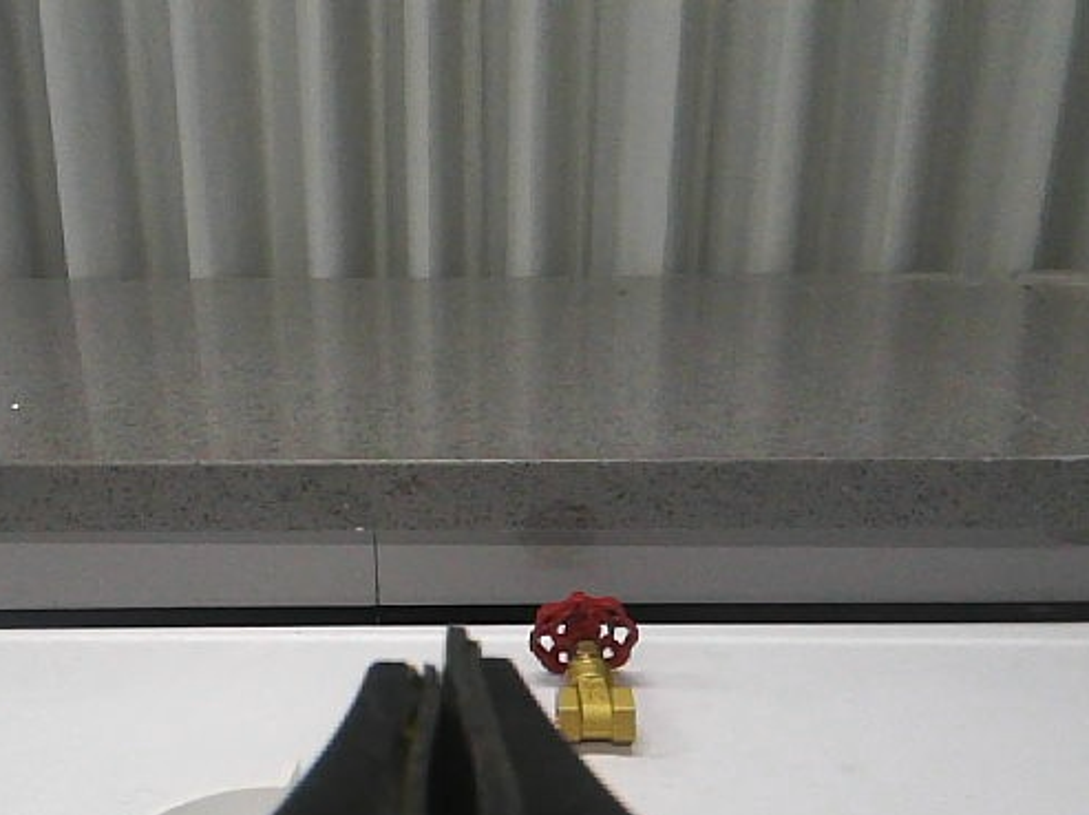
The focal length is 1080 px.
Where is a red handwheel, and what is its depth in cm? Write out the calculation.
Pixel: (575, 619)
Edge pixels: (531, 636), (635, 625)
Span in the image = sqrt((635 - 531)^2 + (636 - 625)^2) = 105 px
Real span: about 5.0 cm
Distance = focal length * real span / span in the image = 1080 * 5.0 / 105 = 51.4 cm
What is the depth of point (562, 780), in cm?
9.1
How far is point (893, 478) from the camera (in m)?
0.550
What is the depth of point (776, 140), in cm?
105.3
